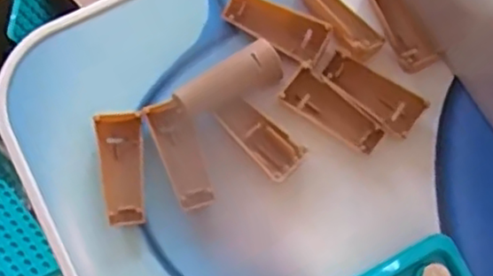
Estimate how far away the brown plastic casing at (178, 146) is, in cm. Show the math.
Endpoints: (162, 102), (204, 206)
Physical size ≈ 5.0 cm
Size in the image = sqrt((204 - 162)^2 + (206 - 102)^2) = 112 px
Focal length ≈ 660 px
Depth = focal length * physical size / size in the image = 660 * 5.0 / 112 = 29.5 cm
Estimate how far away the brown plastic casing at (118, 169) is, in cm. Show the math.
Endpoints: (116, 112), (123, 226)
Physical size ≈ 5.1 cm
Size in the image = sqrt((123 - 116)^2 + (226 - 112)^2) = 114 px
Depth = focal length * physical size / size in the image = 660 * 5.1 / 114 = 29.5 cm
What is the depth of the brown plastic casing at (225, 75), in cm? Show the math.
Endpoints: (186, 110), (278, 53)
Physical size ≈ 4.9 cm
Size in the image = sqrt((278 - 186)^2 + (110 - 53)^2) = 108 px
Depth = focal length * physical size / size in the image = 660 * 4.9 / 108 = 29.9 cm
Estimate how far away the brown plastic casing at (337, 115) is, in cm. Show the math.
Endpoints: (288, 81), (373, 148)
Physical size ≈ 5.0 cm
Size in the image = sqrt((373 - 288)^2 + (148 - 81)^2) = 108 px
Depth = focal length * physical size / size in the image = 660 * 5.0 / 108 = 30.6 cm
